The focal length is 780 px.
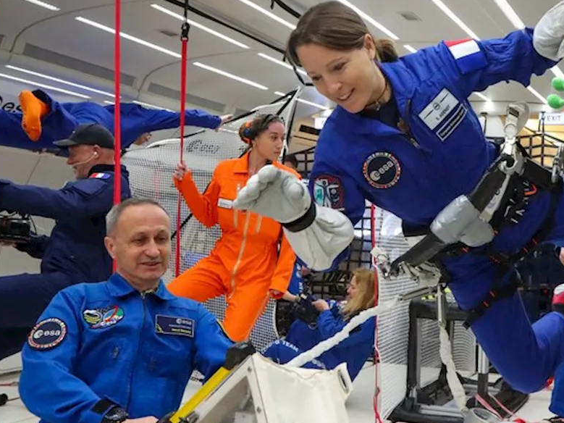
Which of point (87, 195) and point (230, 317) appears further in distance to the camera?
point (230, 317)

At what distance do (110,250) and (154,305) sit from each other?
0.25 metres

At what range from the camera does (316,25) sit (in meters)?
2.46

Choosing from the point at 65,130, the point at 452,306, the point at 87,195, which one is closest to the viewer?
the point at 87,195

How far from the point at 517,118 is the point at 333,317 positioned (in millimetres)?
3394

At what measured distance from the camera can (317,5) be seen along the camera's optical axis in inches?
100

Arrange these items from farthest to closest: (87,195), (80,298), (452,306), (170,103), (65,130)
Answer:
1. (170,103)
2. (452,306)
3. (65,130)
4. (87,195)
5. (80,298)

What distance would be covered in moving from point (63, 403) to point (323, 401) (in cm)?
70

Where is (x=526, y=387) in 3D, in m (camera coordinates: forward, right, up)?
(3.04, 0.95, -0.69)

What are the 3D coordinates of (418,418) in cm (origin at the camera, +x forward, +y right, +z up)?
(524, 92, -139)

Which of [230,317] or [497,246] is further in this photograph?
[230,317]

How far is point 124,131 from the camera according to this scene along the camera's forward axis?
4.48m

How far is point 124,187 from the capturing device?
382cm

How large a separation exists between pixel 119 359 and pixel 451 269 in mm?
1226

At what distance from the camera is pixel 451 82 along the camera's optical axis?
8.51ft

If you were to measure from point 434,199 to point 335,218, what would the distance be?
1.40ft

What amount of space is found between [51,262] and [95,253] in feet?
0.67

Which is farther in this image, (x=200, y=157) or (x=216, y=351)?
(x=200, y=157)

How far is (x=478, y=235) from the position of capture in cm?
245

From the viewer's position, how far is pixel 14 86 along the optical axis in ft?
24.1

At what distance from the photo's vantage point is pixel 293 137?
10.3m

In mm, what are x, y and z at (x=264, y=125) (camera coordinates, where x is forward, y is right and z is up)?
(4639, -103, 506)

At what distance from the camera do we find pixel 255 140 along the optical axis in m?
4.73
